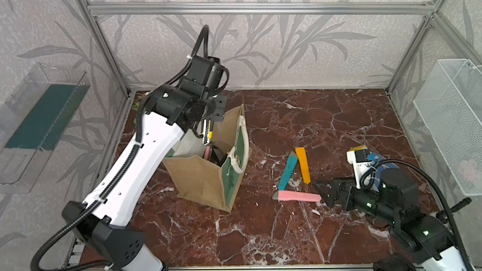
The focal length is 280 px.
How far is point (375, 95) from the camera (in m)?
1.214
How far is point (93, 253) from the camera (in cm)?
81.9
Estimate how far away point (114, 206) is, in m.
0.417
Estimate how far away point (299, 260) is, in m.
0.799
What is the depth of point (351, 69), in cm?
120.8
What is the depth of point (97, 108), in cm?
107.0
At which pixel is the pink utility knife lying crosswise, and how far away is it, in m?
(279, 194), 0.907 m
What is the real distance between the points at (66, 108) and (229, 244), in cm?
57.8
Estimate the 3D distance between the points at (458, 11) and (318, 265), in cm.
89.5
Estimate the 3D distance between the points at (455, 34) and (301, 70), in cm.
53.8
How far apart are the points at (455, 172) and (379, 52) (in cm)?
56.3
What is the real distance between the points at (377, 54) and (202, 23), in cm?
71.7
